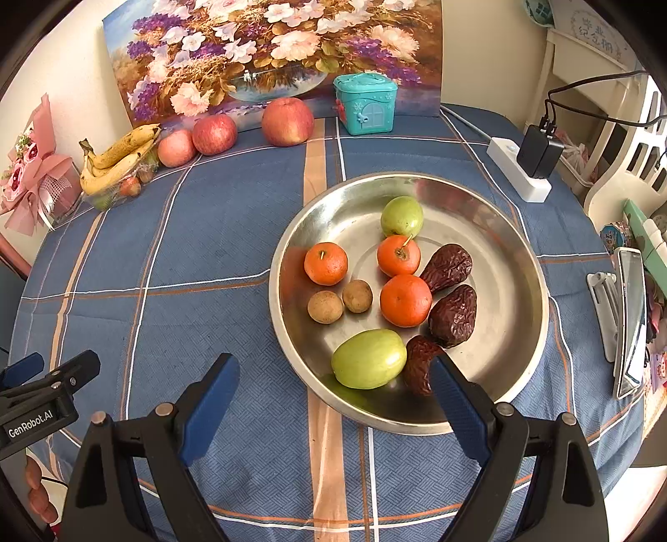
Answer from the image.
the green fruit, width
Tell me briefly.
Around 50mm, I'd say.

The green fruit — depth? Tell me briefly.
Maybe 154mm.

